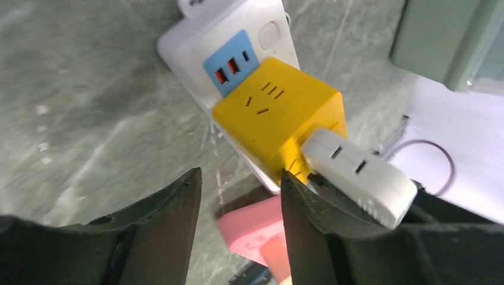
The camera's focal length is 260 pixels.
With image x growing to the right, if the target is the yellow outlet and the gripper is at the white plug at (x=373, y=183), is the error (target x minus gripper x) positive or negative?
=> negative
If your eyes travel up the frame, which of the yellow outlet or the white plug is the final one they meet?
=> the yellow outlet
Mirror this picture across its horizontal midline: is the white plug now left or right of centre?
=> right
Which is nearer to bumping into the top border of the picture: the yellow outlet or the white plug?
=> the yellow outlet
